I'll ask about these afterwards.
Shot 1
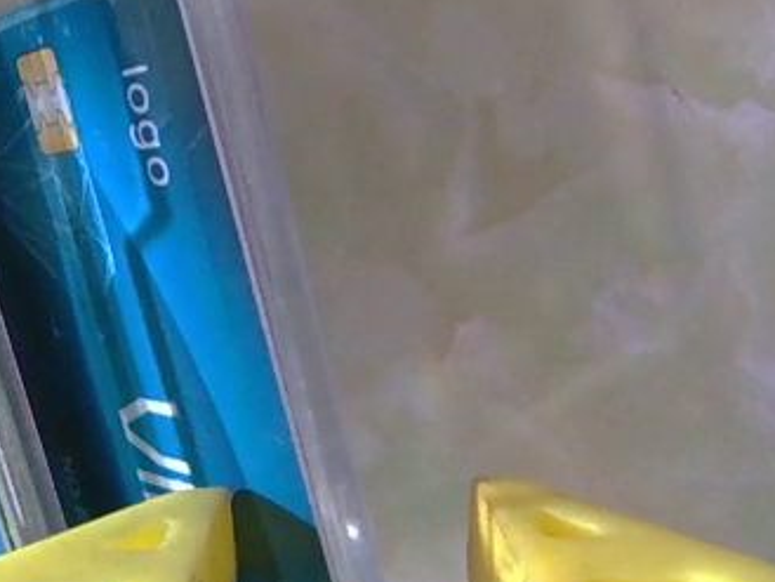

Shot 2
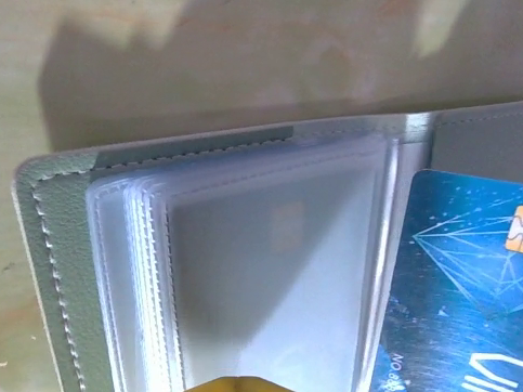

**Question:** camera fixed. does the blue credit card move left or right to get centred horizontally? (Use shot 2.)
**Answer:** Left

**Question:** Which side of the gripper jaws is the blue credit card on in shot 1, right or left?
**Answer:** Left

